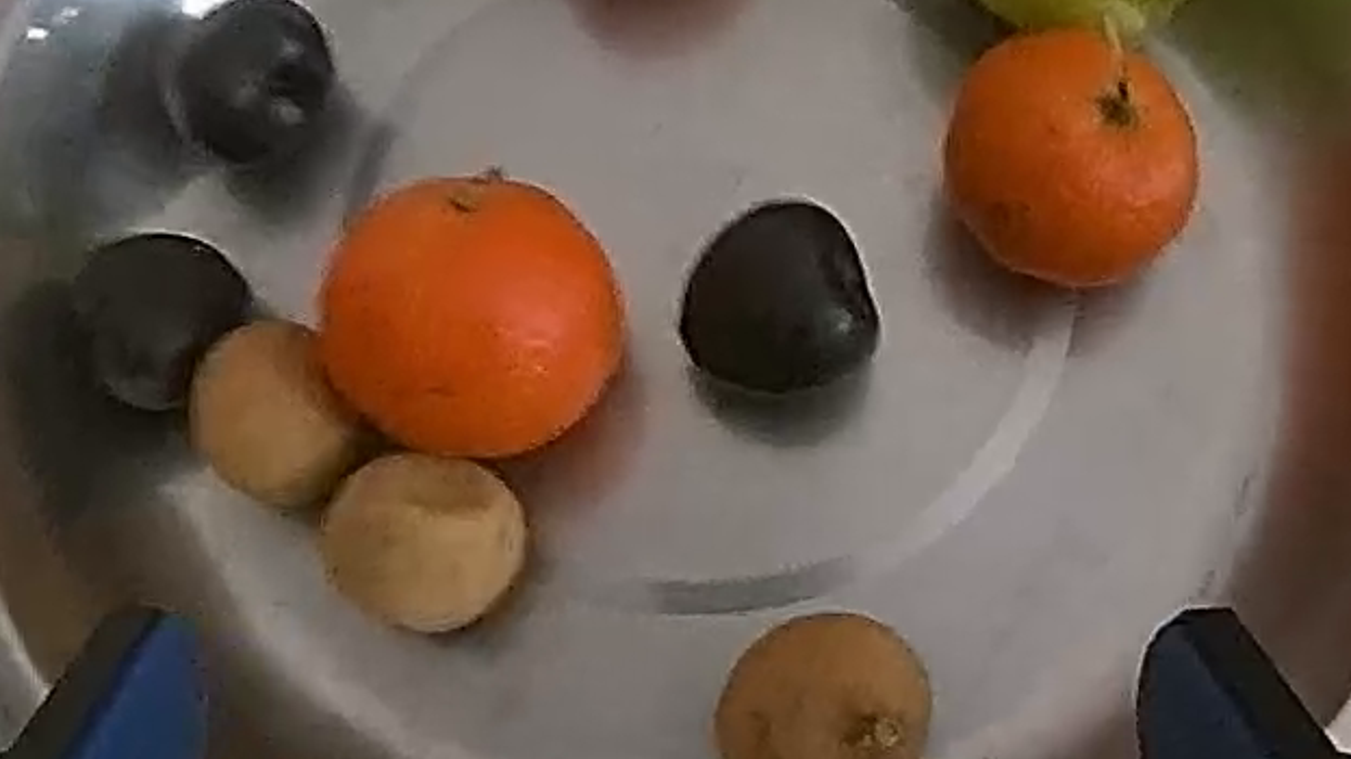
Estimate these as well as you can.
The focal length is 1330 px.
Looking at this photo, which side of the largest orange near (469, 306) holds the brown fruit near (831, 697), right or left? right
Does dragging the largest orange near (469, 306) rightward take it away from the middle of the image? no
